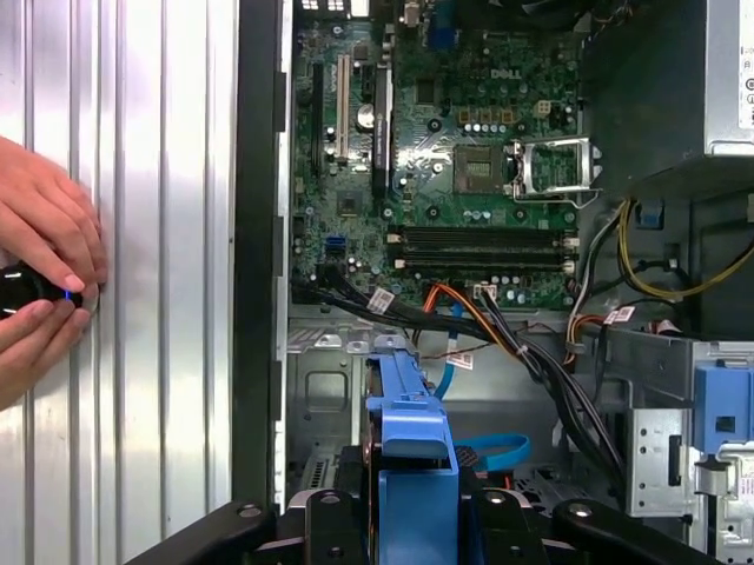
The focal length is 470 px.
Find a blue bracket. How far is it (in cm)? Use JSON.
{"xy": [417, 494], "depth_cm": 12.0}
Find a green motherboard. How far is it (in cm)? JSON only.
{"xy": [451, 106], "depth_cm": 40.0}
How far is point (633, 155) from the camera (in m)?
0.33
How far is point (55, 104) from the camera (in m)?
0.41
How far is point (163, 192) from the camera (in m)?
0.41
